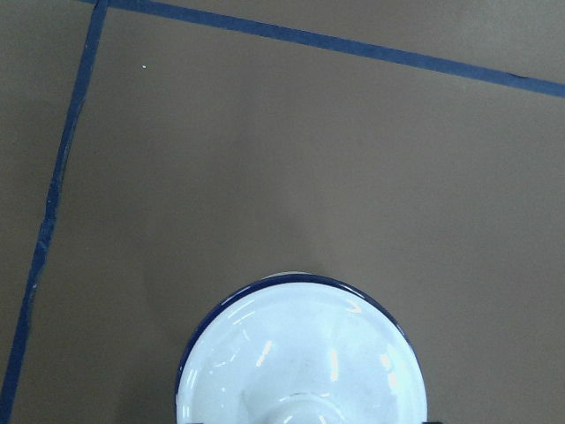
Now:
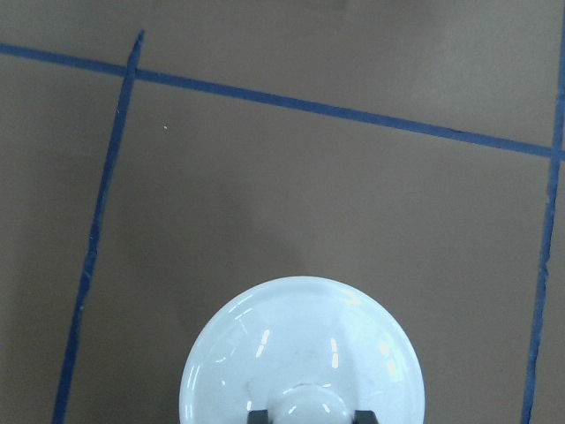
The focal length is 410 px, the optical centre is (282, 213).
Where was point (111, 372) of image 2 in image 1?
[69, 368]
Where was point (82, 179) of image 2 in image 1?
[40, 129]
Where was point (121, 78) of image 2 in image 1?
[91, 5]
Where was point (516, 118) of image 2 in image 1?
out of view
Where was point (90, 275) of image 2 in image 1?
[46, 246]
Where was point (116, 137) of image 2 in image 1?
[83, 77]
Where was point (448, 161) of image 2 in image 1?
[505, 115]
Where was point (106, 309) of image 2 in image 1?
[64, 290]
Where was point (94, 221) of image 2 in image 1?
[54, 181]
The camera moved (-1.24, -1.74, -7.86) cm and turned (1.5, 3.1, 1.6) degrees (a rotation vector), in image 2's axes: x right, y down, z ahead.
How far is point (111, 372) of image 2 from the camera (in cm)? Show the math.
Match in image 1: (69, 368)
Lens distortion: small
With the camera's turn undone = (69, 368) rotated by (-1.5, -3.1, -1.6) degrees = (42, 392)
Disparity in x = 42 - 111 = -69 px
Pixels from centre = 42 - 282 = -240 px
Depth = (focal length * move right - pixels from centre * move ahead) / disparity = (410 * (-1.24) - (-240) * (-7.86)) / (-69) = (-508.4 - 1886.4) / (-69) = -2394.8 / (-69) = 34.7 cm
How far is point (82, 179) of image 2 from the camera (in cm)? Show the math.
Match in image 1: (40, 129)
Lens distortion: small
With the camera's turn undone = (40, 129) rotated by (-1.5, -3.1, -1.6) degrees = (8, 145)
Disparity in x = 8 - 82 = -74 px
Pixels from centre = 8 - 282 = -274 px
Depth = (focal length * move right - pixels from centre * move ahead) / disparity = (410 * (-1.24) - (-274) * (-7.86)) / (-74) = (-508.4 - 2153.64) / (-74) = -2662.04 / (-74) = 36.0 cm
